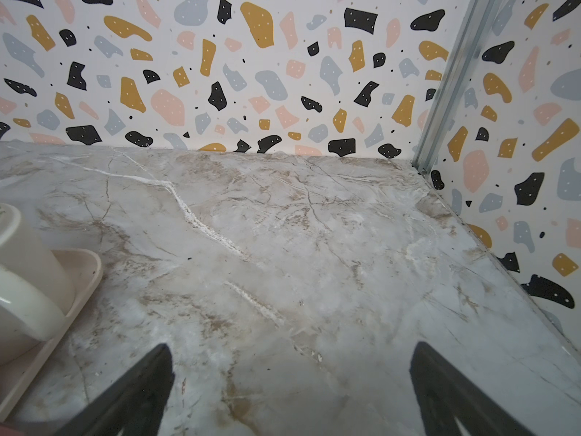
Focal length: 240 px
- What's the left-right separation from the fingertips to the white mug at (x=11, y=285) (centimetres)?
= left 17.0
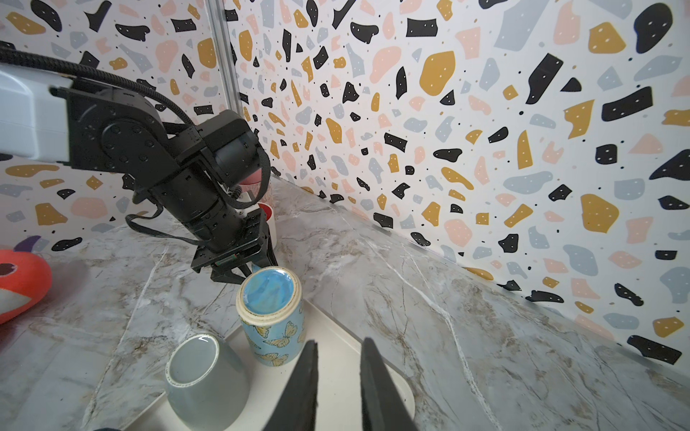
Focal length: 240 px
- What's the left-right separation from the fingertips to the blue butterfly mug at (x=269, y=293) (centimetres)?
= left 9.4
